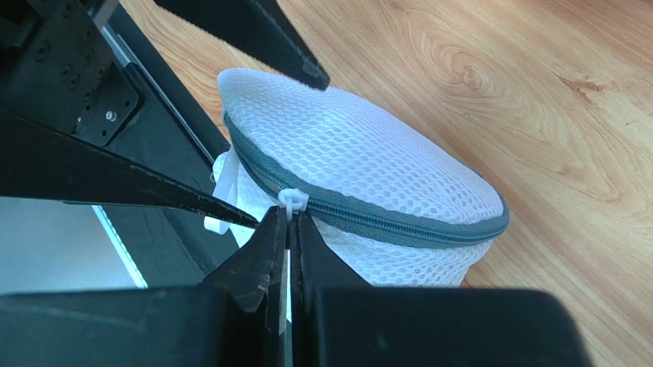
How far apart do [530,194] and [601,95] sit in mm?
72

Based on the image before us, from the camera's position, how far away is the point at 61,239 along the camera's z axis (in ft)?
1.368

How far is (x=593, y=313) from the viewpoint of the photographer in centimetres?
25.4

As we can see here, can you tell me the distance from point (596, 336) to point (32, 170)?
0.951 feet

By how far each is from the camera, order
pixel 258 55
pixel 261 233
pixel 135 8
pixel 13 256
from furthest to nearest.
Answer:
1. pixel 13 256
2. pixel 135 8
3. pixel 258 55
4. pixel 261 233

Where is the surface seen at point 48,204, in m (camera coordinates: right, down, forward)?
(-0.306, 0.024, 0.430)

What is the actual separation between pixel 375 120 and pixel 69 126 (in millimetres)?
123

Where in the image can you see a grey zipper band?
(349, 213)

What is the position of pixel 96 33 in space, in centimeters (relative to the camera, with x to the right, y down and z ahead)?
(-7.8, -5.1, 13.2)

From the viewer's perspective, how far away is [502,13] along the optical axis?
284 mm

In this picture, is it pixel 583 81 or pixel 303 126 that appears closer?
pixel 303 126

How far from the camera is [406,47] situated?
0.305 m

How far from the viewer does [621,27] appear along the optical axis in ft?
0.851

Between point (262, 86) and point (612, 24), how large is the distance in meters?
0.224

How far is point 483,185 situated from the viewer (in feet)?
0.634

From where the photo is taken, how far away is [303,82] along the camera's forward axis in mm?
166

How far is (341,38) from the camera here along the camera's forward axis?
324 mm

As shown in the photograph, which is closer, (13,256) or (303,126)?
(303,126)
